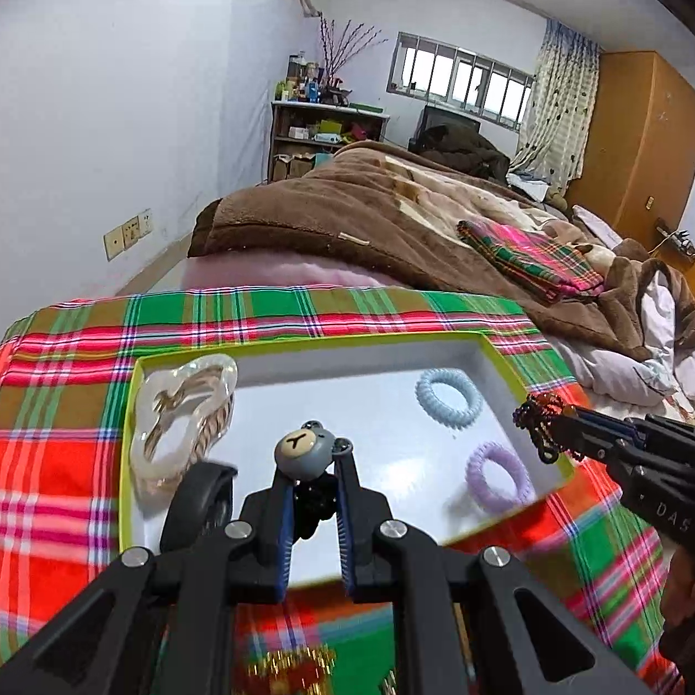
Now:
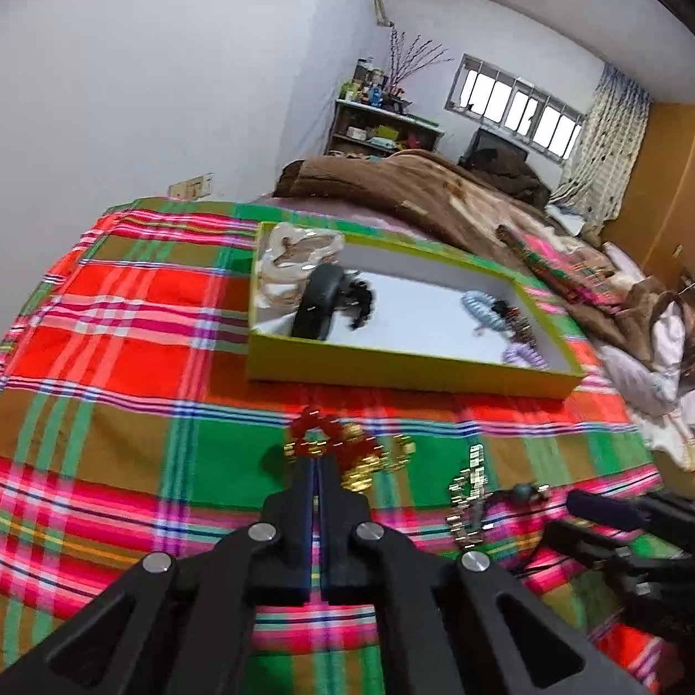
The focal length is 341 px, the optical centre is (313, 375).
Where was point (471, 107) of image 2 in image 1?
[414, 85]
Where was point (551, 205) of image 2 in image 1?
[511, 173]
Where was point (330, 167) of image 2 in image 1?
[249, 205]
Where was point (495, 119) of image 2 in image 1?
[441, 93]
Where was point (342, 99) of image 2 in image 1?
[278, 99]
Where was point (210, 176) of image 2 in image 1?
[146, 213]
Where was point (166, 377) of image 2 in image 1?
hidden
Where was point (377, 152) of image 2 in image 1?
[323, 149]
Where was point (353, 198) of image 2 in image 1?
[277, 244]
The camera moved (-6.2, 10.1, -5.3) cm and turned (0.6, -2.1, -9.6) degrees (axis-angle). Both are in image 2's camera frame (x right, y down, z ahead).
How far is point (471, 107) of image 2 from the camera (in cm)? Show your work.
In image 1: (414, 85)
Lens distortion: too large to triangulate
Depth by eye: about 172.3 cm
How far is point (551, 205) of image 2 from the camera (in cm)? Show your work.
In image 1: (511, 173)
Lens distortion: too large to triangulate
Depth by eye: about 180.8 cm
